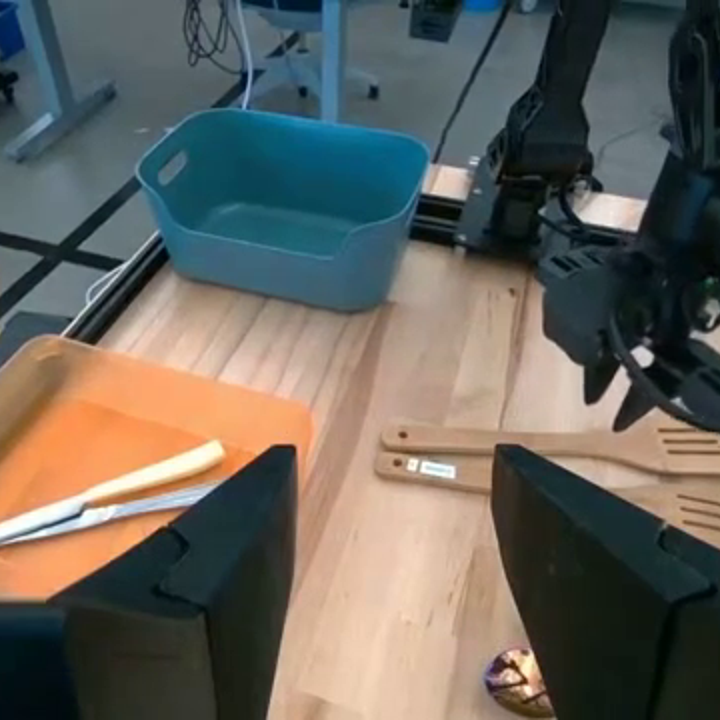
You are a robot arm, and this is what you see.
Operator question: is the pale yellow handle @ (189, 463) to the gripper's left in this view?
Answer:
yep
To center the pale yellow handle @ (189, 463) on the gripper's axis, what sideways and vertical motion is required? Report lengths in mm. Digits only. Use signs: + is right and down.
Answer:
[-130, 191]
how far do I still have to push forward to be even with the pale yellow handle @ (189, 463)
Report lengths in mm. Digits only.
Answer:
356
